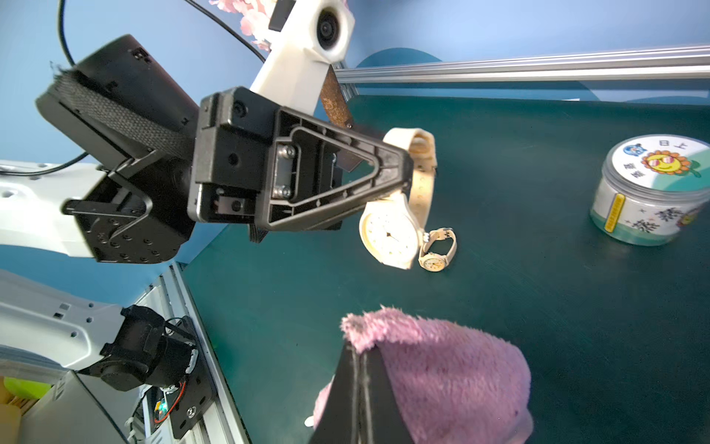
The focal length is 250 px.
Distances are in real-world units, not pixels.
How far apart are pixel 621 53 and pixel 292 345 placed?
66.7cm

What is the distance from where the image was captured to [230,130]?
5.10 inches

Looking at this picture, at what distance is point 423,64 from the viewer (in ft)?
2.044

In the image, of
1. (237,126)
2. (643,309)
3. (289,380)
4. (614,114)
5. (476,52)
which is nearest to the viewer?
(237,126)

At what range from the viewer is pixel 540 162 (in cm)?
42.4

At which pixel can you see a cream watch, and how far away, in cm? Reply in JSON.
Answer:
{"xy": [421, 192], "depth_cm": 15.9}

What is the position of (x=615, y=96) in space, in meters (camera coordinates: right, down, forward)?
(0.455, -0.182, 0.433)

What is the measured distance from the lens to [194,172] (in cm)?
13.3

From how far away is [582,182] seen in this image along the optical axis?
37.2 centimetres

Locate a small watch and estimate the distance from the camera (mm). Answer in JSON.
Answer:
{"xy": [436, 256], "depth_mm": 359}

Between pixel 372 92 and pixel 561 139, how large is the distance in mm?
559

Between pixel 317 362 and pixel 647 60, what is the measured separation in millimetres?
635

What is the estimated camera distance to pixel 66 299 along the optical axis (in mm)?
315

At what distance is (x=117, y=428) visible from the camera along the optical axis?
1.398ft

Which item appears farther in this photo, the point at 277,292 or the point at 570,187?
the point at 277,292

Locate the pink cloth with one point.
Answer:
[442,365]

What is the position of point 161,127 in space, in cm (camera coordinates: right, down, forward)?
(-12.4, -4.8, 16.0)

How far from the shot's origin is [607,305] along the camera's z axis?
27.5cm

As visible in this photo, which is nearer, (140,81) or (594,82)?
(140,81)

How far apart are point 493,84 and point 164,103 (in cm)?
61.9
